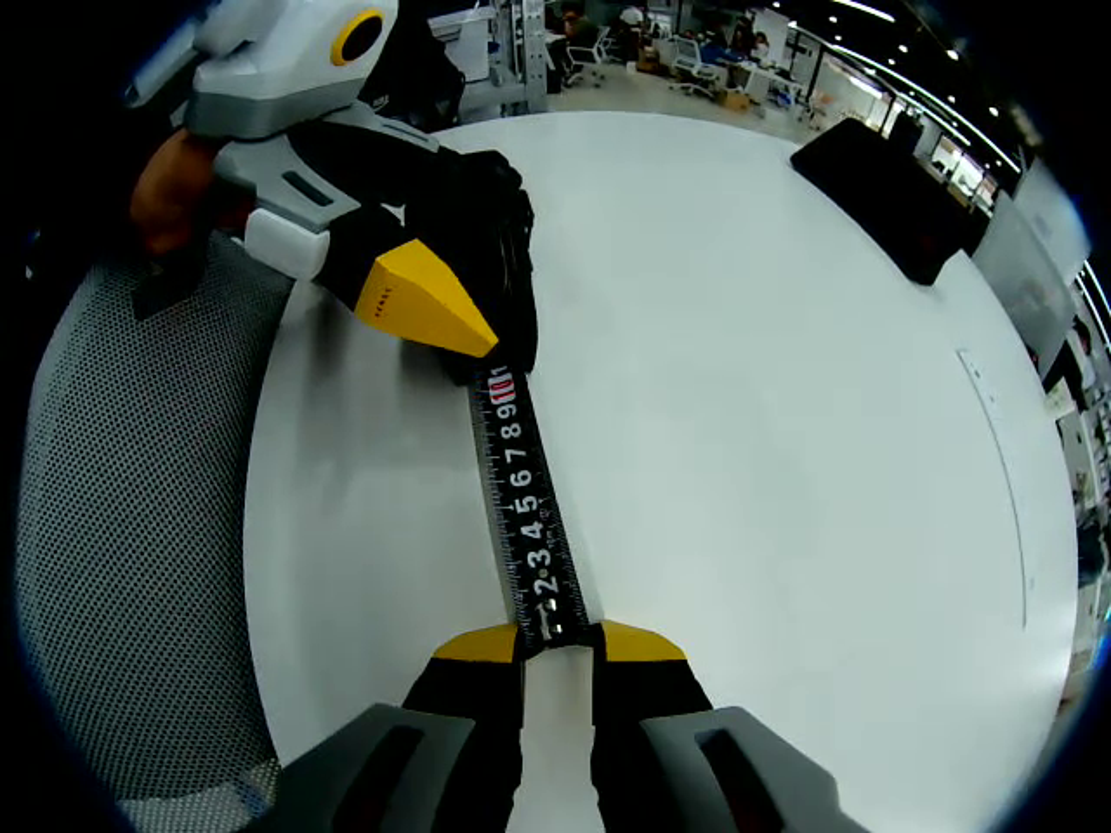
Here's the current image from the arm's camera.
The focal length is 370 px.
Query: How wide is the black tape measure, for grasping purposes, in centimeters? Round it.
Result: around 2 centimeters
